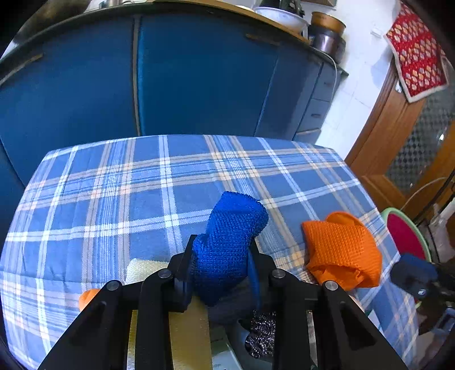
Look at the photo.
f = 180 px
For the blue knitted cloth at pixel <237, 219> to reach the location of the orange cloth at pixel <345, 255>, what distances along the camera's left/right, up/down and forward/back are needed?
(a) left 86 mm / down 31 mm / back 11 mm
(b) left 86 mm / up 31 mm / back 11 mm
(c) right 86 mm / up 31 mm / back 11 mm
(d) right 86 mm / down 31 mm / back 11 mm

(d) right 86 mm / down 31 mm / back 11 mm

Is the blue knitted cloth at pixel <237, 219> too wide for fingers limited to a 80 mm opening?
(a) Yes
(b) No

(b) No

